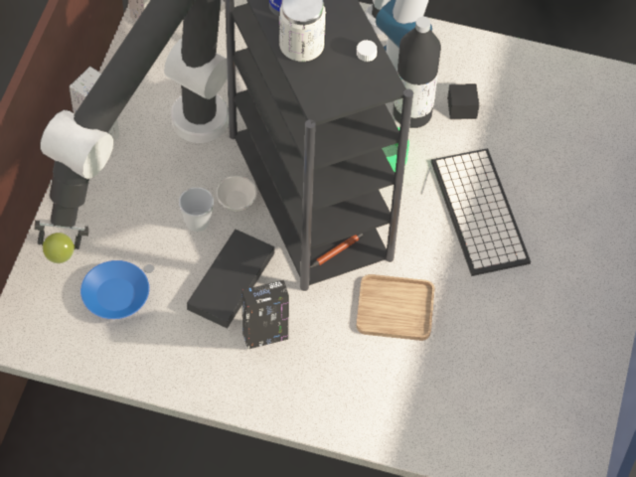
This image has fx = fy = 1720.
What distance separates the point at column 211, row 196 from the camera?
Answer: 3.59 m
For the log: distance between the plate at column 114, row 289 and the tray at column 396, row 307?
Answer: 0.58 m
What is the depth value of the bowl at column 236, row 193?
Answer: 3.68 m
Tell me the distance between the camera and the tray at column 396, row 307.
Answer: 3.54 m
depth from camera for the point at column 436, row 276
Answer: 3.58 m
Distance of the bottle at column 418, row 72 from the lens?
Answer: 3.62 m
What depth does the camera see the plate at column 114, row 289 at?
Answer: 3.54 m
